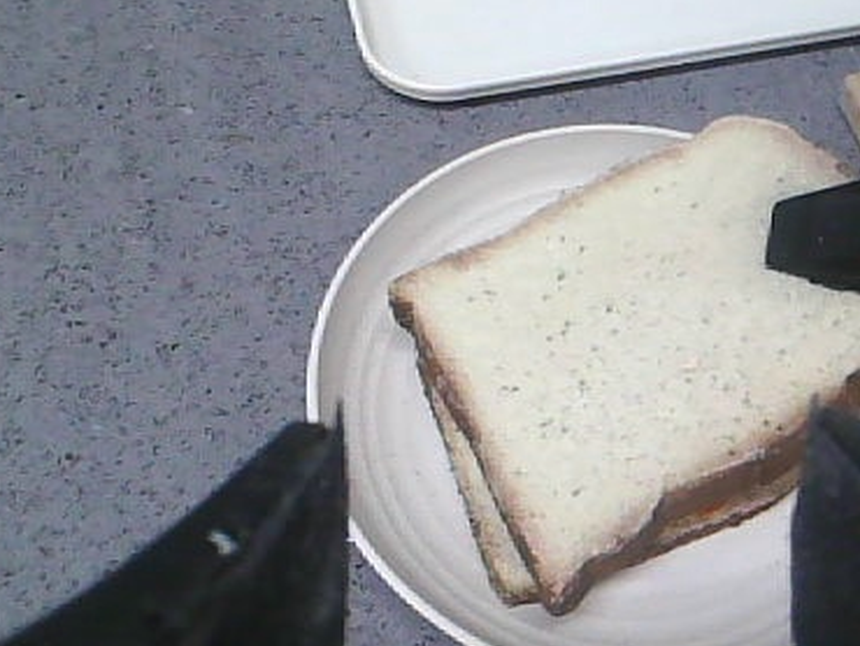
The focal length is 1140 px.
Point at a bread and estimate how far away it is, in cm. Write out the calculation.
Pixel: (624, 372)
Opposite edges: (576, 190), (739, 519)
Span in pixels = √((739 − 576)² + (519 − 190)²) = 367 px
Real span ≈ 11.2 cm
Distance from the camera = focal length × real span ÷ span in pixels = 1140 × 11.2 ÷ 367 = 34.8 cm
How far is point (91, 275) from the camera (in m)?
0.391
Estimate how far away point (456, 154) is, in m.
0.433
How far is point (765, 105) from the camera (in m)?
0.458
